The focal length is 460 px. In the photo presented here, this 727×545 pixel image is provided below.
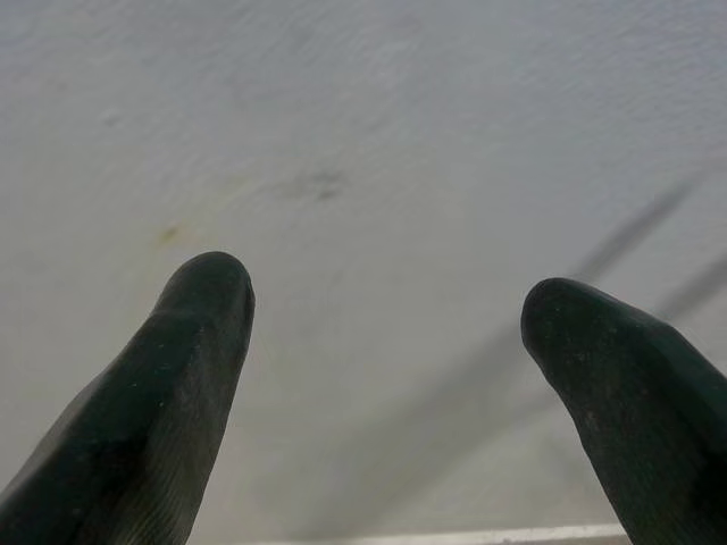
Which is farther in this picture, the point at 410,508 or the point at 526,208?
the point at 410,508

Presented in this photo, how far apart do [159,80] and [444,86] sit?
104mm

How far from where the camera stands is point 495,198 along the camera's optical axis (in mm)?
211

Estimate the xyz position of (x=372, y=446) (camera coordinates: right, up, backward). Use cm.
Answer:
(0.5, -14.2, -37.9)

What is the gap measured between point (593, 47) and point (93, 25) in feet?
0.568

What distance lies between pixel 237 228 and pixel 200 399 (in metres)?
0.153

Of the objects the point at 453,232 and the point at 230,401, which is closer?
the point at 230,401

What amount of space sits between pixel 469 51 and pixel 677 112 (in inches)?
3.70

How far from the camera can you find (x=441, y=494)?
472mm

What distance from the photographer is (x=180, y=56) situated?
0.159 metres

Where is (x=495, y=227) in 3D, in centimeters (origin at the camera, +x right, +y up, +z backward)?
(6.3, 2.2, -22.3)

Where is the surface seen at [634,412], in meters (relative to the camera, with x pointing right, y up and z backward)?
(0.041, -0.021, -0.069)

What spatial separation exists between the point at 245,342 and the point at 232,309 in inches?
0.55

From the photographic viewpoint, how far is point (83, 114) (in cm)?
17.0

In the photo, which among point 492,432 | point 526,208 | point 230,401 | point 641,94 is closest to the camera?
point 230,401

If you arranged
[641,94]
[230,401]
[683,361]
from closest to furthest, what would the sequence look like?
[683,361] < [230,401] < [641,94]

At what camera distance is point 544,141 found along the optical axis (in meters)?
0.193

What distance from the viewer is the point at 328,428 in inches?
13.78

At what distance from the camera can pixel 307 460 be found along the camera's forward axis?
0.390 meters

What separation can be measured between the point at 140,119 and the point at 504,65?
0.452 ft

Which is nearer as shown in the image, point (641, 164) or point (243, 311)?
point (243, 311)

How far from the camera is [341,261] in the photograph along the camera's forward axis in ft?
0.760

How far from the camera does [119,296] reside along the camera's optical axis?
23.7 centimetres
